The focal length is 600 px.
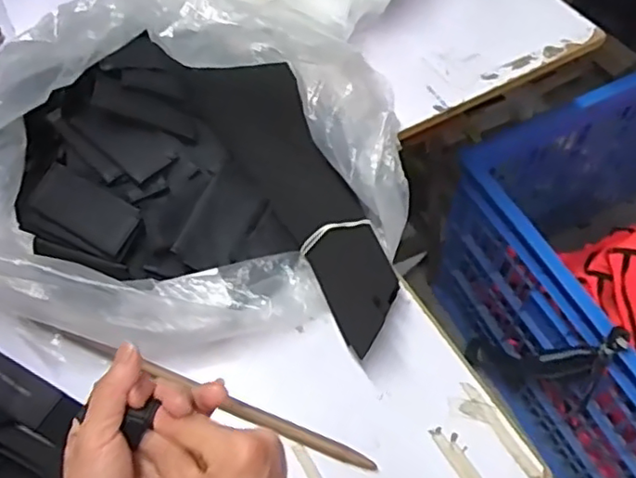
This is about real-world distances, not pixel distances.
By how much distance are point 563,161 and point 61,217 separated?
94.1 centimetres

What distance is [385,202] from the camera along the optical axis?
1.832 feet

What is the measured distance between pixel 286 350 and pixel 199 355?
0.08 metres

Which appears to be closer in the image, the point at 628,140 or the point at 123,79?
the point at 123,79

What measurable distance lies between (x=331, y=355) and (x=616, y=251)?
2.535 feet

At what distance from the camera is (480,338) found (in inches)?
50.29

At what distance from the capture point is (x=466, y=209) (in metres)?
1.10

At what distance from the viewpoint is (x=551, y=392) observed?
111.4 centimetres

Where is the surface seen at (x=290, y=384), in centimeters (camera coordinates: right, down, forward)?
(-2.5, 13.0, 55.0)

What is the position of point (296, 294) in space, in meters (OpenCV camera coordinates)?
(-0.020, 0.051, 0.561)

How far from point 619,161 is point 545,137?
0.33m

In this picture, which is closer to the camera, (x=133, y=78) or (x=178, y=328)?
(x=178, y=328)

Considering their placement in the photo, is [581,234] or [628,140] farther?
[581,234]

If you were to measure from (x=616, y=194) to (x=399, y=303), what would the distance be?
1.05 m

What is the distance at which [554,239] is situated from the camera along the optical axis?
144.2 centimetres

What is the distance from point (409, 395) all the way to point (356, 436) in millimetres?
57

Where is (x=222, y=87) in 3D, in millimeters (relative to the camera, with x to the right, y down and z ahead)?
(-99, -156, 614)

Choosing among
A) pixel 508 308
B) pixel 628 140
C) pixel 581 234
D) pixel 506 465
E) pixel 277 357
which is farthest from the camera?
pixel 581 234

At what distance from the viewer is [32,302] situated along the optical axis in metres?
0.52

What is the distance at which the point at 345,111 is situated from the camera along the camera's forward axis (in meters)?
0.56

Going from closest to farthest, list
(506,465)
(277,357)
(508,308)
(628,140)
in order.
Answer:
(506,465) < (277,357) < (508,308) < (628,140)

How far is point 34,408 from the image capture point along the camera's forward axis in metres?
0.53

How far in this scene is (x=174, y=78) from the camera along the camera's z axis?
2.017 feet
